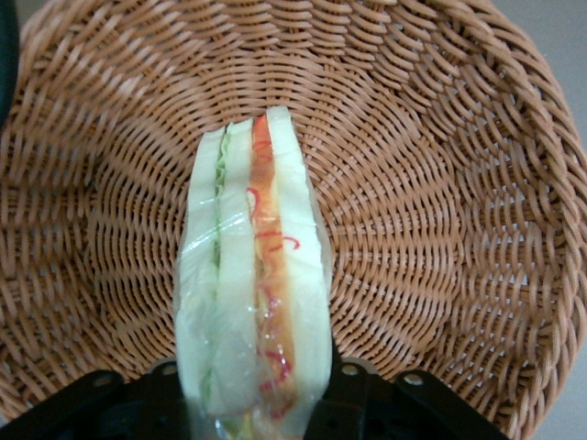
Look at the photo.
The z-distance from the camera to the point at 223,412 is 10.0 centimetres.
The range from the camera to the point at 32,196 is 18.1 centimetres.
When the point at 93,351 and the point at 556,169 are compared by camera distance, the farther is the point at 93,351.
Comparing the point at 326,139 and the point at 282,179, the more distant object is the point at 326,139.
The camera sees the point at 217,66 at a depth of 19.3 centimetres.
